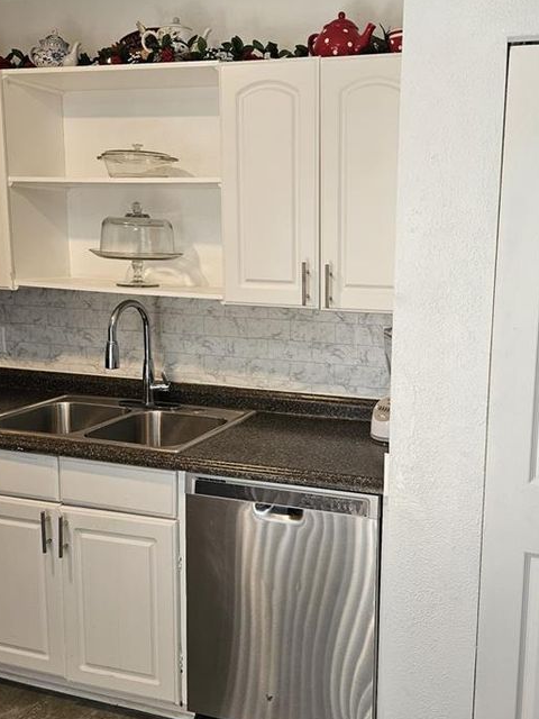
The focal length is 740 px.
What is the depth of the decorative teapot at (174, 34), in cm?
243.4
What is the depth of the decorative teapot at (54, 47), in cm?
254.3
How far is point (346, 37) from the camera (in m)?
2.213
